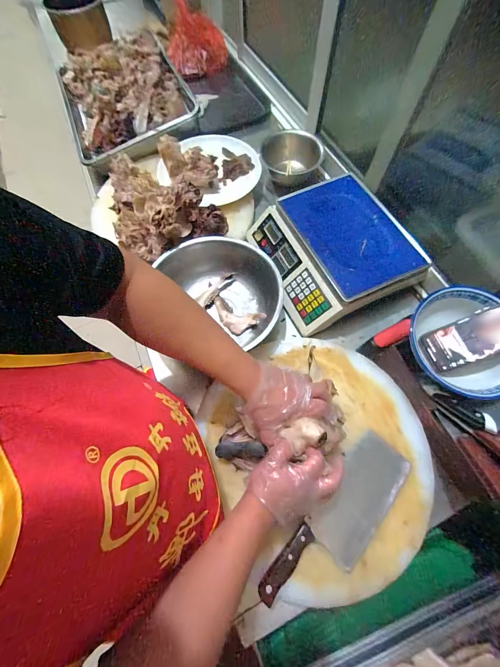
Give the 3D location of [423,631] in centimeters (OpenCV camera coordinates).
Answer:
(26.1, 44.6, 40.1)

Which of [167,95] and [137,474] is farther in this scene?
[167,95]

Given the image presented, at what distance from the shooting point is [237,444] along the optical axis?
18.84 inches

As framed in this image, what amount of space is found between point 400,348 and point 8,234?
628mm

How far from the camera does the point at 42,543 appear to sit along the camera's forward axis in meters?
0.163

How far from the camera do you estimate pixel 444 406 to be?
461mm

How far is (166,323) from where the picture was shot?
1.173ft

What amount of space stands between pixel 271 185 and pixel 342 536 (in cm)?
86.9

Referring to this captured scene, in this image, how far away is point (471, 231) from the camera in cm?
78.5

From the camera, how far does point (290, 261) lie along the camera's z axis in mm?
636

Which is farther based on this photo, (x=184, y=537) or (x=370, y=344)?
(x=370, y=344)

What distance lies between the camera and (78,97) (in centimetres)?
90.8

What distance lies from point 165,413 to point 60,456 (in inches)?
6.19

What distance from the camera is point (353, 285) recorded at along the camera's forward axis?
0.562 metres

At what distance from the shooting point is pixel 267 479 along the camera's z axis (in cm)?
37.3

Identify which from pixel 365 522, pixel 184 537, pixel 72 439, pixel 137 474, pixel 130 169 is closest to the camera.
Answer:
pixel 72 439

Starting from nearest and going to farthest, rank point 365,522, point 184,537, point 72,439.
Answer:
point 72,439
point 184,537
point 365,522

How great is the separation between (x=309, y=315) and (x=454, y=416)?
12.44 inches

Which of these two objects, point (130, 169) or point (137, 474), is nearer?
point (137, 474)

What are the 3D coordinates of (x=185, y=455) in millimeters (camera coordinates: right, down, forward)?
(-82, 155, 339)

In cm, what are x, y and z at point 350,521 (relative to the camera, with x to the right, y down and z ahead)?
(17.4, 32.5, 46.2)

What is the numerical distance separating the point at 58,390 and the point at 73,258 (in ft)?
0.509

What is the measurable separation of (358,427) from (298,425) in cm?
18.8
